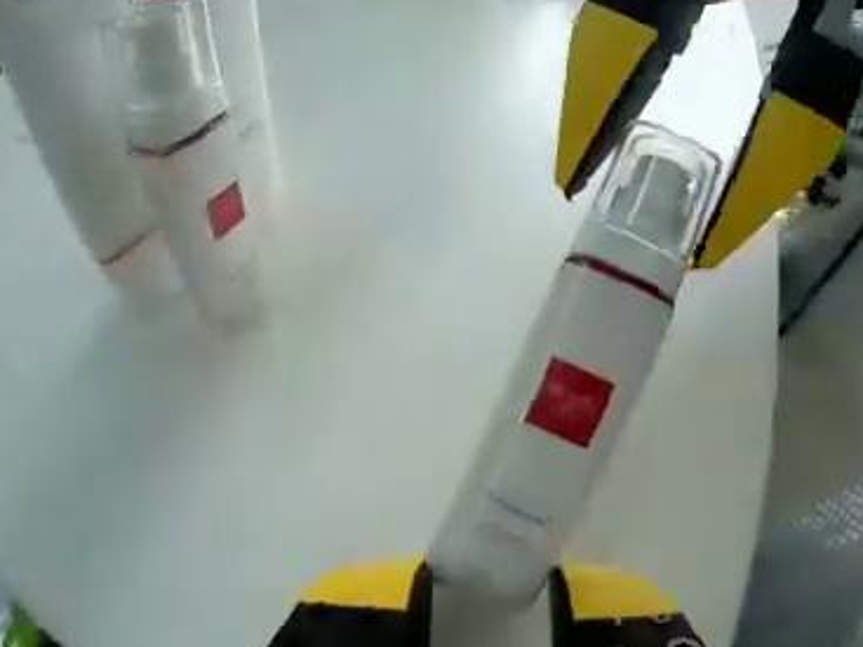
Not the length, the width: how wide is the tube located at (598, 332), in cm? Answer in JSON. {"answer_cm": 2.8}
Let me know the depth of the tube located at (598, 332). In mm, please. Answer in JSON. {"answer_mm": 104}
